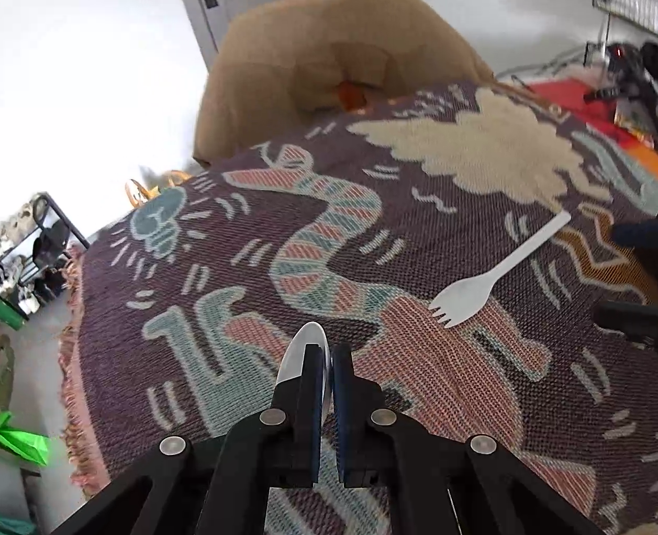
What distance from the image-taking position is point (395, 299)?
219 millimetres

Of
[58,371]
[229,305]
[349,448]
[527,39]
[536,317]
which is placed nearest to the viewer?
[349,448]

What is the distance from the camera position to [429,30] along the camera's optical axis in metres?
0.457

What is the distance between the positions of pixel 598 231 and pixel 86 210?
1.935m

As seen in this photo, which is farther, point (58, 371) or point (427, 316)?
point (58, 371)

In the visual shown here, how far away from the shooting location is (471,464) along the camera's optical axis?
0.198ft

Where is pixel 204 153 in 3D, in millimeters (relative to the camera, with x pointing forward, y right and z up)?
(512, -217, 200)

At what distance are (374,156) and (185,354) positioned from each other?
265 millimetres

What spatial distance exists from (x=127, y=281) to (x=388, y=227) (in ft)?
0.830

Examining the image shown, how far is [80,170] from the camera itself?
1.194m

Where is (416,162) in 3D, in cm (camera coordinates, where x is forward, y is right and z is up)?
(31.4, 9.1, 10.9)

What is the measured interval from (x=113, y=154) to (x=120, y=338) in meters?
1.468

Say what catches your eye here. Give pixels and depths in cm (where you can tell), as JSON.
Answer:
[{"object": "tan upholstered chair", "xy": [338, 58], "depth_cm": 49.7}, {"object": "white plastic spoon", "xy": [293, 358]}, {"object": "shoe rack", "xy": [30, 252]}, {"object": "white plastic fork", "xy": [495, 273], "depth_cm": 21.7}, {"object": "patterned tablecloth", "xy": [375, 231], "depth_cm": 26.5}]

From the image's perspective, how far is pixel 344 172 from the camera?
31.9 cm

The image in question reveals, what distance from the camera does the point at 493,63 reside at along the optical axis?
87.3 cm

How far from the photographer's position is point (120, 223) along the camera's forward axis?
1.122 ft

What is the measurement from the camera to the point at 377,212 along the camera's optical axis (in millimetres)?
277

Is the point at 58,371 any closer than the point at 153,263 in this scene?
No
